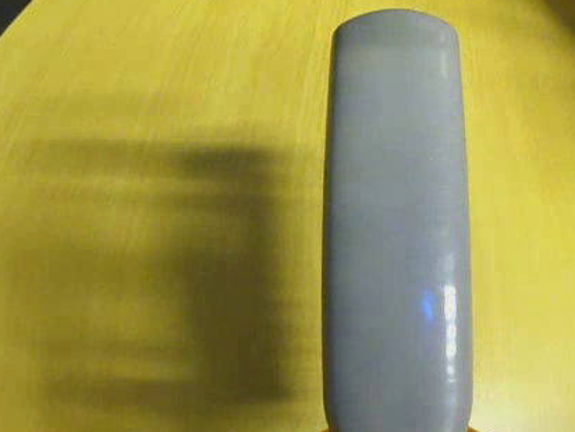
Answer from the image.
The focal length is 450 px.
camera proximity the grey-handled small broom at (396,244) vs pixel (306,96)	The grey-handled small broom at (396,244)
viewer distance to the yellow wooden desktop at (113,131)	31 cm
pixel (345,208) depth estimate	11 cm
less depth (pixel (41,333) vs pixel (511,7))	Pixel (41,333)
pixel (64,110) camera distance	32 cm
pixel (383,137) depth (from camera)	12 cm
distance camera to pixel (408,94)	12 cm
